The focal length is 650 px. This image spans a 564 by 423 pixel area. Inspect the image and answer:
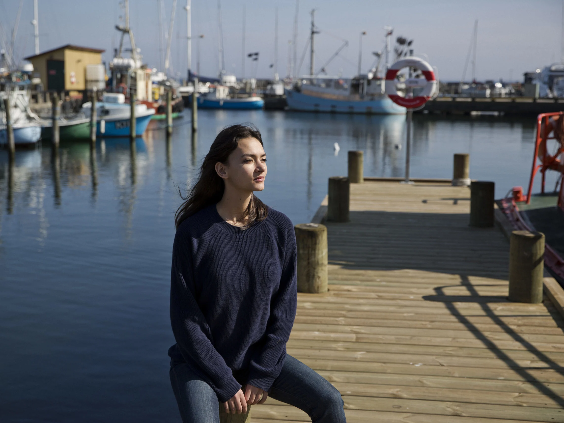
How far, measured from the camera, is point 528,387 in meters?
4.05

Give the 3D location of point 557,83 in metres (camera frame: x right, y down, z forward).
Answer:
(29.55, -13.71, 70.54)

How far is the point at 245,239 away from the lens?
2615mm

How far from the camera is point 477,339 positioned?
4873 millimetres

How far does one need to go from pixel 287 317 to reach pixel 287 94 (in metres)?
69.3

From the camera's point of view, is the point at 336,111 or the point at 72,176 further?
the point at 336,111

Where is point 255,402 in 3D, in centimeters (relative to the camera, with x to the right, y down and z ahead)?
(-11, 75, 257)

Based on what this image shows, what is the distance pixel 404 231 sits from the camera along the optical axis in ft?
28.7

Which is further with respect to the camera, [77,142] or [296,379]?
[77,142]

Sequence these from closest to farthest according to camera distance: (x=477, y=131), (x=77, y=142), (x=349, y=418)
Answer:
(x=349, y=418) → (x=77, y=142) → (x=477, y=131)

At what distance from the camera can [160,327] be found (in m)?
8.02

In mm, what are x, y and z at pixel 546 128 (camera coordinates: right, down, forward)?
(4086, -1286, 10161)

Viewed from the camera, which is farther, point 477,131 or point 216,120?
point 216,120

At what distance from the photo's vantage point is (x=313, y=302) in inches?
226

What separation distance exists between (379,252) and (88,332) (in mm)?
3617

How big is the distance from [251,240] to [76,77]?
45.3 m

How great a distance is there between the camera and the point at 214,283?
254 cm

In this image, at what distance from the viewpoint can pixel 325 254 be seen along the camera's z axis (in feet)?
19.6

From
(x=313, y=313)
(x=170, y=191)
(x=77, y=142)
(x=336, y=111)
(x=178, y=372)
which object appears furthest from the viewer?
(x=336, y=111)

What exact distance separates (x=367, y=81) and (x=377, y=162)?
4072cm

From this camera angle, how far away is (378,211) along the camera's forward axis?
1010cm

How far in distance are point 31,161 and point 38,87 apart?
54.5 feet

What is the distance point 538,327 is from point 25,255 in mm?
9157
